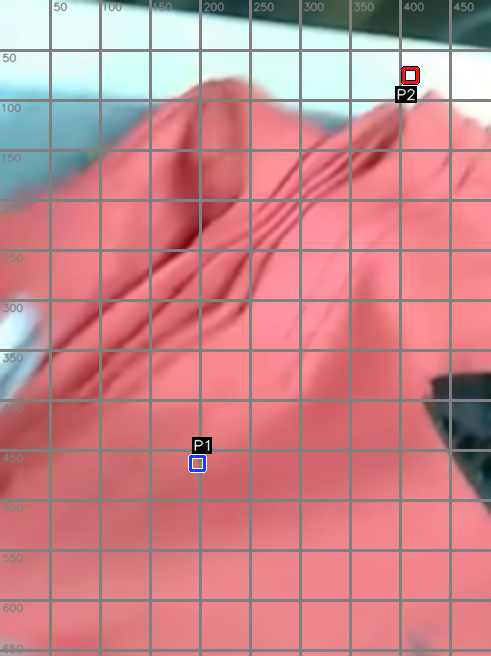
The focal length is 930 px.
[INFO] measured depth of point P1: 207 millimeters
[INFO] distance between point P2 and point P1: 108 millimeters
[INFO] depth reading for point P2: 227 millimeters
